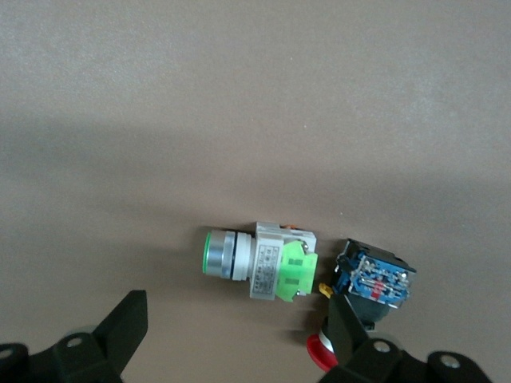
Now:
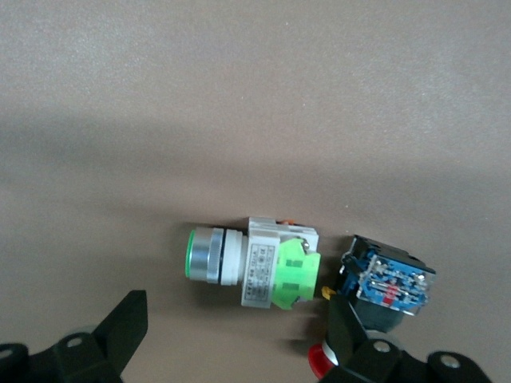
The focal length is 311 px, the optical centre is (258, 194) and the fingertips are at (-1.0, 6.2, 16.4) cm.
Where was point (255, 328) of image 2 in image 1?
[261, 318]
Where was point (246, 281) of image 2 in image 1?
[254, 276]
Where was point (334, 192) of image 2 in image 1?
[331, 201]
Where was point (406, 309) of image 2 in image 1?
[390, 302]
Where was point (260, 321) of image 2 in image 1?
[265, 312]
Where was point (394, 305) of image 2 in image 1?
[381, 299]
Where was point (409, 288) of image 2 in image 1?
[393, 284]
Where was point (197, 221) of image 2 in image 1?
[212, 224]
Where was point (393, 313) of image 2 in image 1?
[379, 306]
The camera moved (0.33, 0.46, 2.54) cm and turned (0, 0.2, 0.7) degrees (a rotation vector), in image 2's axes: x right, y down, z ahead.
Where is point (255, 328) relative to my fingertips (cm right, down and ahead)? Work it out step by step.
In image 1: (261, 318)
Lens distortion: small
Corrected for the turn = (261, 318) rotated by (0, -0.2, -0.7) degrees = (261, 318)
Shift in y = 318 - 328 = -10 px
Pixels from centre = 318 - 194 = 124 px
Depth = (focal length * move down - pixels from centre * move ahead) / shift = (311 * 0.46 - 124 * 2.54) / (-10) = (143.06 - 314.96) / (-10) = -171.9 / (-10) = 17.2 cm
Right of the camera = (x - centre x) * depth / focal length = (255 - 258) * 17.2 / 311 = -0.2 cm
Down from the camera = (y - centre y) * depth / focal length = (328 - 194) * 17.2 / 311 = 7.4 cm
Offset = (right, down, depth) - fingertips = (-0.2, 7.4, 17.2) - (-1.0, 6.2, 16.4) = (0.8, 1.2, 0.8) cm
Is that point where the fingertips would close? maybe
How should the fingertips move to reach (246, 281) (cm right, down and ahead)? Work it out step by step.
In image 1: (254, 276)
Lens distortion: small
Corrected for the turn = (254, 276) rotated by (0, -0.2, -0.7) degrees = (254, 276)
Shift in x = 254 - 246 = 8 px, too small to triangulate
Estimated depth: about 13.9 cm
Right of the camera = (x - centre x) * depth / focal length = (246 - 258) * 13.9 / 311 = -0.5 cm
Down from the camera = (y - centre y) * depth / focal length = (281 - 194) * 13.9 / 311 = 3.9 cm
Offset = (right, down, depth) - fingertips = (-0.5, 3.9, 13.9) - (-1.0, 6.2, 16.4) = (0.5, -2.3, -2.5) cm
Is that point where the fingertips would close? no
